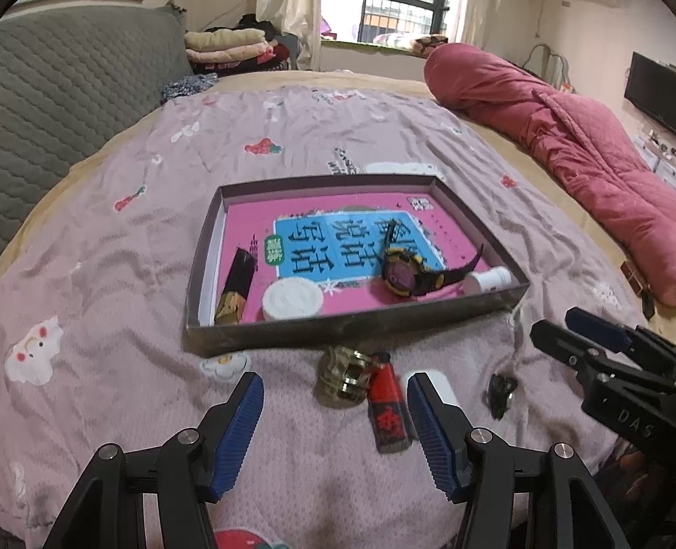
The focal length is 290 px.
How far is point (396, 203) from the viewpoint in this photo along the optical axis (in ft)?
1.269

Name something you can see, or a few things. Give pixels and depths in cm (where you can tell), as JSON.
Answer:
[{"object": "black-and-gold tube", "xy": [235, 287], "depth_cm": 23.2}, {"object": "pink strawberry-print sheet", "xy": [295, 141], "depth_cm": 53.5}, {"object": "white pill bottle", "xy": [488, 278], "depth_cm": 24.8}, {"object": "shallow dark box", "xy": [343, 329], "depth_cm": 21.9}, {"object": "rolled red quilt", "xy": [581, 156]}, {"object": "red lighter", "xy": [388, 415], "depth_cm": 18.5}]

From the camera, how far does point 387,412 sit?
7.38 inches

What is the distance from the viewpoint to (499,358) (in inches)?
9.04

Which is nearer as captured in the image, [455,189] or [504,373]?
[504,373]

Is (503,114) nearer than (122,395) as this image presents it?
No

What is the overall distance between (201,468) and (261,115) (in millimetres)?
748

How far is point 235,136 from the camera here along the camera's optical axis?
0.547 metres

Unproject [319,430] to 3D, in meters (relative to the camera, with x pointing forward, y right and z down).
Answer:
(0.181, -0.013, 0.106)

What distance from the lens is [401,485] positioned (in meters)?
0.152

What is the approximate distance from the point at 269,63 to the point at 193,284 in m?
1.896

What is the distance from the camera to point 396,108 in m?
0.712

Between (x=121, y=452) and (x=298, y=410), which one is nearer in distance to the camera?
(x=121, y=452)

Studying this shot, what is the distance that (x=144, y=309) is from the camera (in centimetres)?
23.4

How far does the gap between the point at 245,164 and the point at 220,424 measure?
0.463m

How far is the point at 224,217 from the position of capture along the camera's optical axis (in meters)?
0.349

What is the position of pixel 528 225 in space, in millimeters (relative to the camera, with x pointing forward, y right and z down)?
(397, 305, -86)

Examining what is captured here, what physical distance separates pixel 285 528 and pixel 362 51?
3.170 metres
